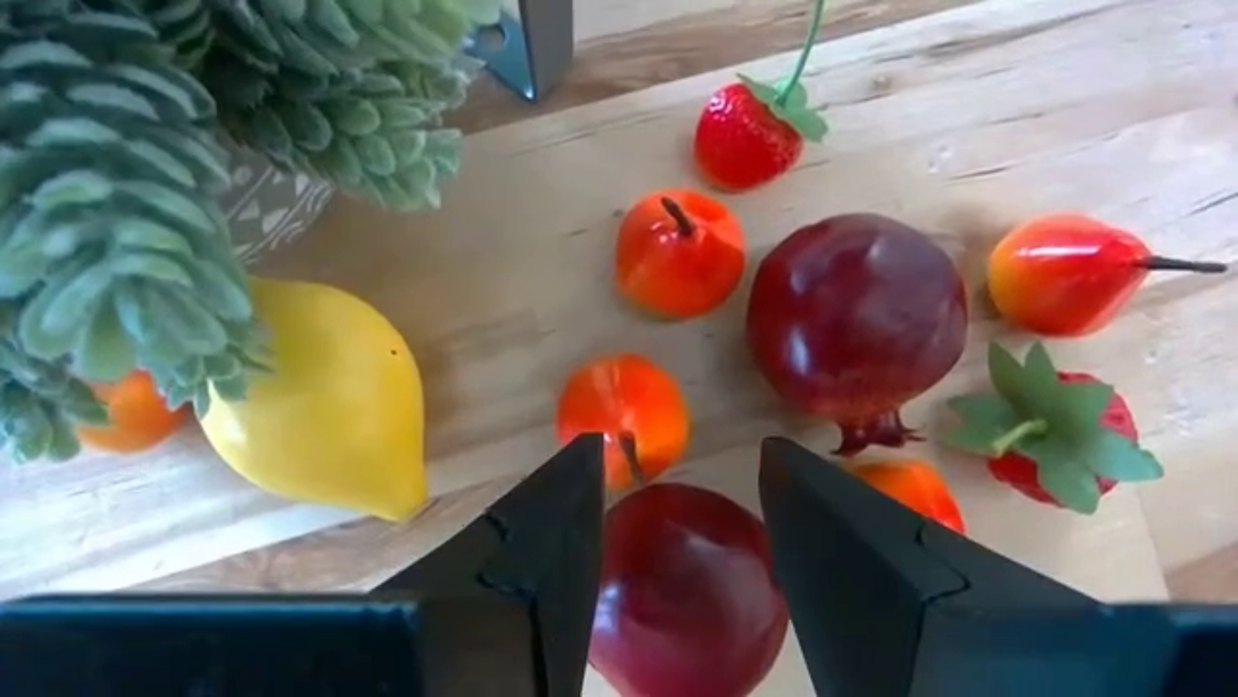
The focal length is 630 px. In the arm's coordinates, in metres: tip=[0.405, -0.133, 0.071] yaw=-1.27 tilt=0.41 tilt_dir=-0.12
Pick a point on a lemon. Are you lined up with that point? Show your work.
Lemon: at (331, 395)
Where the gripper would land: (641, 441)
Gap right in the image ~ -0.068 m
Gap up in the image ~ 0.012 m
Image right, in the arm's axes = (cos(yaw), sin(yaw)) = (cos(-1.27), sin(-1.27)) = (0.296, -0.955)
Image up, in the arm's axes = (-sin(yaw), cos(yaw)) = (0.955, 0.296)
Move = gap right * image right + gap up * image up = -0.068 * (0.296, -0.955) + 0.012 * (0.955, 0.296) = (-0.009, 0.068) m
Goal = tip + move = (0.405, -0.133) + (-0.009, 0.068) = (0.396, -0.065) m
Distance to move = sqrt((-0.009)**2 + 0.068**2) = 0.069 m
Lined up (within 0.02 m)? 0.069 >= 0.02, so no
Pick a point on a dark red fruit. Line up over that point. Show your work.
Dark red fruit: at (689, 579)
Where the gripper would land: (641, 441)
Gap right in the image ~ 0.006 m
Gap up in the image ~ -0.027 m
Image right, in the arm's axes = (cos(yaw), sin(yaw)) = (cos(-1.27), sin(-1.27)) = (0.296, -0.955)
Image up, in the arm's axes = (-sin(yaw), cos(yaw)) = (0.955, 0.296)
Move = gap right * image right + gap up * image up = 0.006 * (0.296, -0.955) + (-0.027) * (0.955, 0.296) = (-0.024, -0.014) m
Goal = tip + move = (0.405, -0.133) + (-0.024, -0.014) = (0.381, -0.147) m
Distance to move = sqrt((-0.024)**2 + (-0.014)**2) = 0.028 m
Lined up to begin with (within 0.02 m)? 0.028 >= 0.02, so no
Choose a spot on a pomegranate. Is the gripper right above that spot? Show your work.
Pomegranate: at (857, 308)
Where the gripper would land: (641, 441)
Gap right in the image ~ 0.041 m
Gap up in the image ~ 0.029 m
Image right, in the arm's axes = (cos(yaw), sin(yaw)) = (cos(-1.27), sin(-1.27)) = (0.296, -0.955)
Image up, in the arm's axes = (-sin(yaw), cos(yaw)) = (0.955, 0.296)
Move = gap right * image right + gap up * image up = 0.041 * (0.296, -0.955) + 0.029 * (0.955, 0.296) = (0.040, -0.031) m
Goal = tip + move = (0.405, -0.133) + (0.040, -0.031) = (0.445, -0.164) m
Distance to move = sqrt(0.040**2 + (-0.031)**2) = 0.051 m
Lined up (within 0.02 m)? 0.051 >= 0.02, so no
